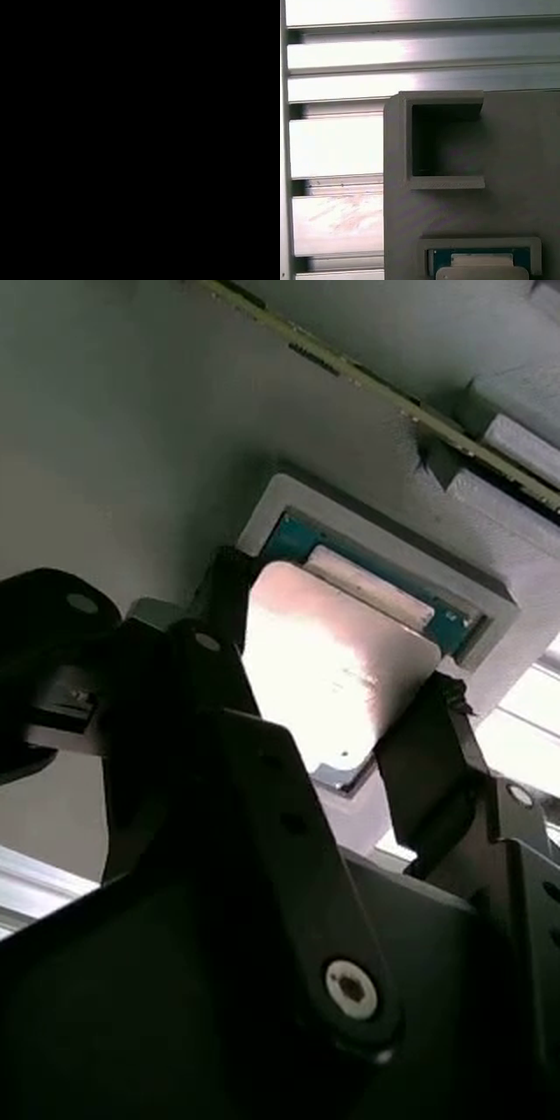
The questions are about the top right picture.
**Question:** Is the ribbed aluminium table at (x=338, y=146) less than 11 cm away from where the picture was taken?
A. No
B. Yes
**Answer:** A.

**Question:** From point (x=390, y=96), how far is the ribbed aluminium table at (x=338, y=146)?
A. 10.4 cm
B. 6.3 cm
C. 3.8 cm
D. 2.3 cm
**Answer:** C.

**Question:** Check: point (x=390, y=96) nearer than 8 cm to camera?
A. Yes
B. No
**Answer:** B.

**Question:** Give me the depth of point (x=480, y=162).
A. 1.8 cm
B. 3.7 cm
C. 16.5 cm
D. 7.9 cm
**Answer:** C.

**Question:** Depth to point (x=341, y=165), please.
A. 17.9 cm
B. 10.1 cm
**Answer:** A.

